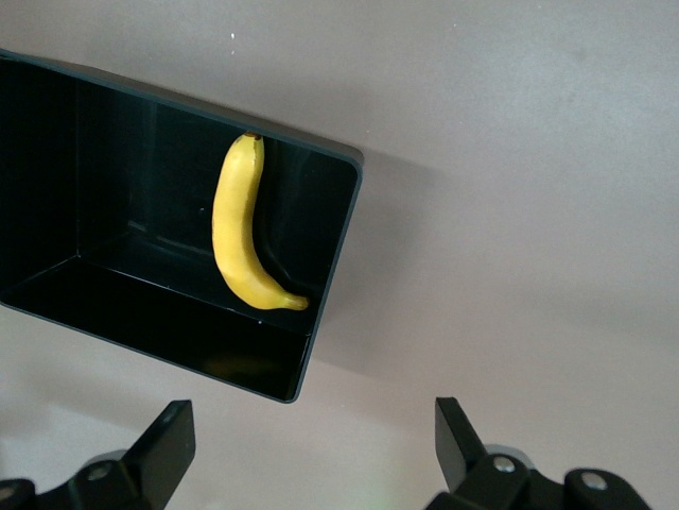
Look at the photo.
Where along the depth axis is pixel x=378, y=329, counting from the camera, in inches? Close to 18.1 in.
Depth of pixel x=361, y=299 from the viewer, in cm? Approximately 44.8 cm.
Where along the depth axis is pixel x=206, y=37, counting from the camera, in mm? Estimated at 376 mm.
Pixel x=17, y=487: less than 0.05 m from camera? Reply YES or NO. NO
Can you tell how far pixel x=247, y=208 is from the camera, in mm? It's roughly 399 mm from the lens.
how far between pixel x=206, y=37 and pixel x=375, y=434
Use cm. Estimated: 47.8 cm.
